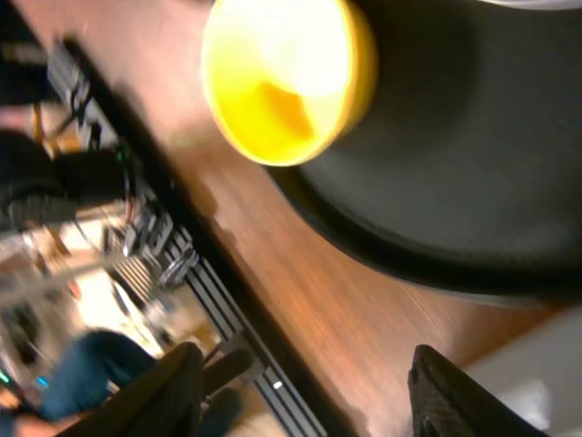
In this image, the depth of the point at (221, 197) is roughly 394 millimeters.
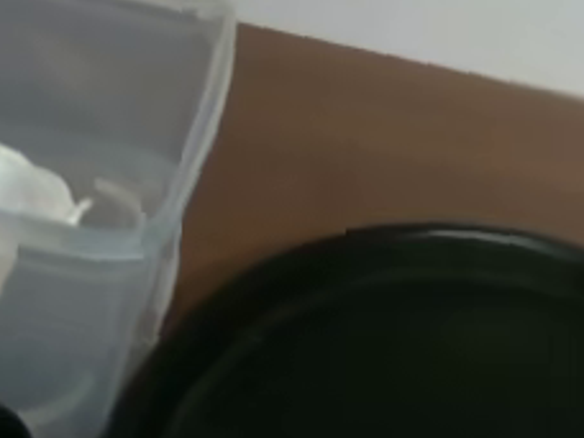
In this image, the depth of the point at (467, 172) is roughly 506 millimeters.
